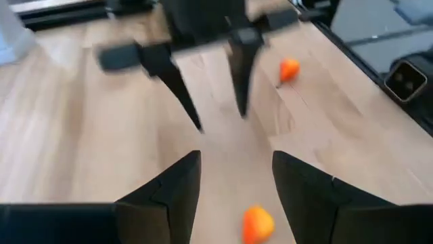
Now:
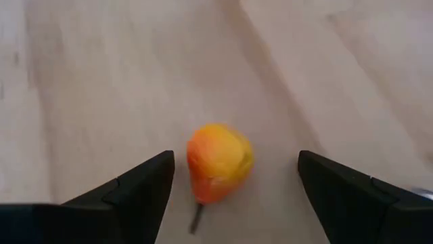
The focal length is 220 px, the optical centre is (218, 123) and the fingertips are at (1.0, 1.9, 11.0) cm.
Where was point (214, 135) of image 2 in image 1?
[259, 213]
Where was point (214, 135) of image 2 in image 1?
[259, 213]
